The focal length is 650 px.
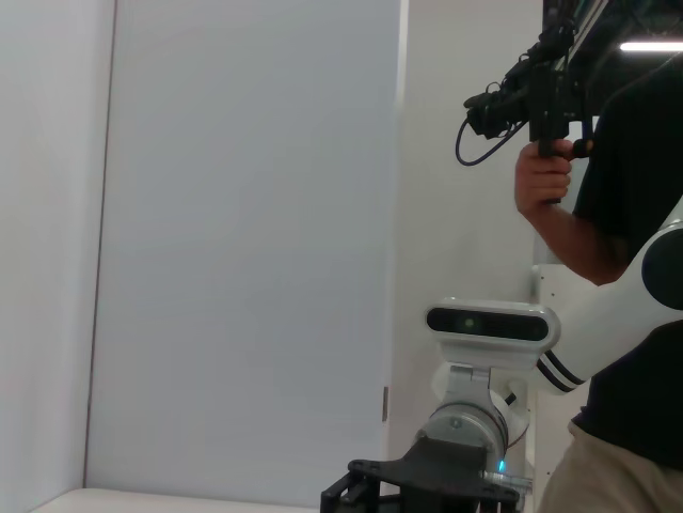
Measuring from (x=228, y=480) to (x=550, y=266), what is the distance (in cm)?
91.4

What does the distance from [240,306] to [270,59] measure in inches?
12.30

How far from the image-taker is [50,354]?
753 mm

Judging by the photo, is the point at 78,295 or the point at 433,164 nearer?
the point at 78,295

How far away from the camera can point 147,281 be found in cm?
83.6

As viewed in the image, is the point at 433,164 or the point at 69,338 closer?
the point at 69,338

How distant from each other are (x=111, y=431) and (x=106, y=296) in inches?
6.75

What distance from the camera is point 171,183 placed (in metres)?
0.835

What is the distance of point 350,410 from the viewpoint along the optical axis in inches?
31.40

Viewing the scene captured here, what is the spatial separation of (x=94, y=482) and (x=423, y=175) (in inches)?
35.02

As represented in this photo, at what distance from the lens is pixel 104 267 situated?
841 mm

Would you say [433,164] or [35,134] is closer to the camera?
[35,134]

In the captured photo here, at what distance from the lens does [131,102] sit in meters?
0.843

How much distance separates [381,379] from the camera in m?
0.796

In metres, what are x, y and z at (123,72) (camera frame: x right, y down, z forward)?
(-0.272, -0.242, 0.845)

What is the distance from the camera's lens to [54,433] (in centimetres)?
76.6

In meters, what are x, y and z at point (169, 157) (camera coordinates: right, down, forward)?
(-0.212, -0.131, 0.836)

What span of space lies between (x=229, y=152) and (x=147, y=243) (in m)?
0.158

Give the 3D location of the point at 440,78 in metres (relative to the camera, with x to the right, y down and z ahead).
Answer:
(0.226, -0.386, 1.394)

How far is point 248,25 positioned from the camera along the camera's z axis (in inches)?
32.44

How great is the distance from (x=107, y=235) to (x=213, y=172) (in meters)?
0.161
